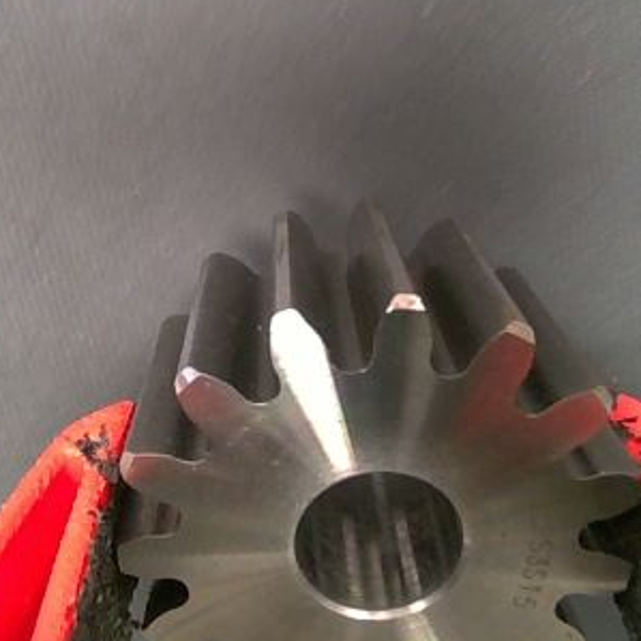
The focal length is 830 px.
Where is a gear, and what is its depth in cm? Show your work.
Position in the image: (367, 513)
Endpoints: (125, 457), (633, 481)
Size in pixels = √((633 − 125)² + (481 − 457)²) = 509 px
Real size ≈ 4.6 cm
Distance = focal length × real size ÷ size in pixels = 830 × 4.6 ÷ 509 = 7.5 cm
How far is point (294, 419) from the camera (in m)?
0.07
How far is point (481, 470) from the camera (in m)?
0.07
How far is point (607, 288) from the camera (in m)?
0.11
